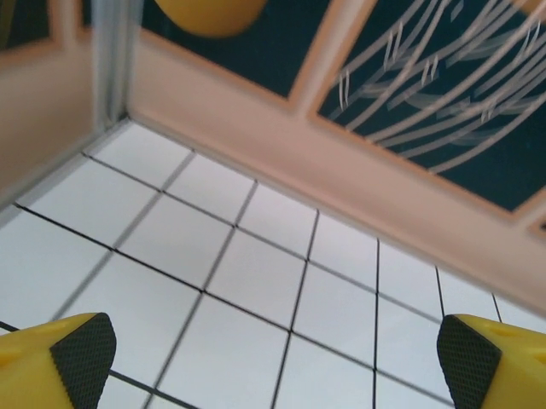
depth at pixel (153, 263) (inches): 13.6
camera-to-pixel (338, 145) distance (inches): 18.4
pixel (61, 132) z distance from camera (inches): 16.1
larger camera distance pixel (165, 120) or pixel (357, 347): pixel (165, 120)
